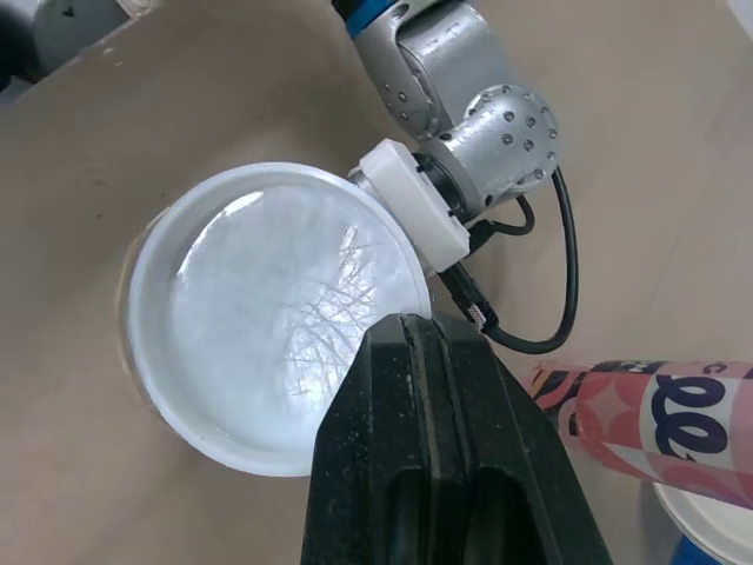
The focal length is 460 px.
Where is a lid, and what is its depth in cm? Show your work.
Location: (265, 276)
Endpoints: (171, 426), (356, 188)
Span in the image = √((356 − 171)² + (426 − 188)²) = 301 px
True span ≈ 6.6 cm
Distance = focal length × true span ÷ span in the image = 460 × 6.6 ÷ 301 = 10.1 cm
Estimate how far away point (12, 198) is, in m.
0.210
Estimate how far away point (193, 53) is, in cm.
25.2
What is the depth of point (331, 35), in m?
0.286
